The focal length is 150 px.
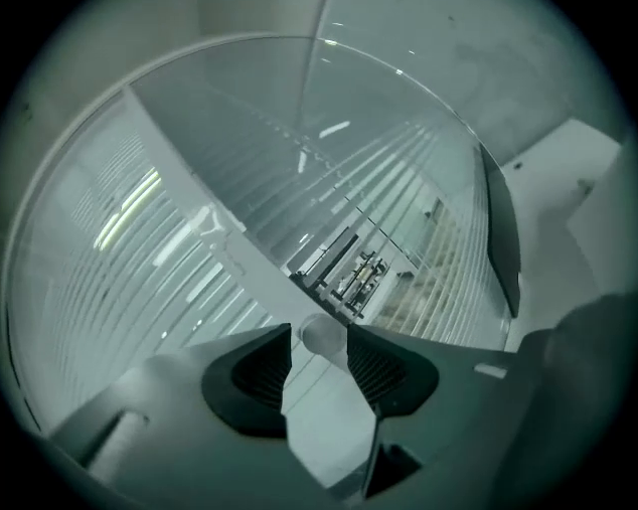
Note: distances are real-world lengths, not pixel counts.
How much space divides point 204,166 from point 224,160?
1.13 inches

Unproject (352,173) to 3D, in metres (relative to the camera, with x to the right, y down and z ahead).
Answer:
(0.050, -0.120, 0.204)

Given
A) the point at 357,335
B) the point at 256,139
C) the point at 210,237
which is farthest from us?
the point at 256,139

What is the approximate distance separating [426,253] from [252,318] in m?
0.238

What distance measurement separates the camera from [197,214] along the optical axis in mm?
118

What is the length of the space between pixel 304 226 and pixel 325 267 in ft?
0.166

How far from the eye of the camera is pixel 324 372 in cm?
12.6

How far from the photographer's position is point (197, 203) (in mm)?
120

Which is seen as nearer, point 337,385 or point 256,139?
point 337,385

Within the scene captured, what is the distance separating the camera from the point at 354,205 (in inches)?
7.53

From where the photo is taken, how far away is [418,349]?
1.93 inches

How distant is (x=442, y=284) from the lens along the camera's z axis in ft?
0.628

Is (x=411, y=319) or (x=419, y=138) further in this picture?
(x=419, y=138)

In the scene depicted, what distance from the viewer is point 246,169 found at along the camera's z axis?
169 millimetres

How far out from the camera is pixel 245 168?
16.9 centimetres

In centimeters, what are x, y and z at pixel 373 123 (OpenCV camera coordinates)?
(11.9, -28.4, 25.5)

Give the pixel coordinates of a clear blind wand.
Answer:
(324,335)

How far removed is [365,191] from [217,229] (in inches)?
7.45
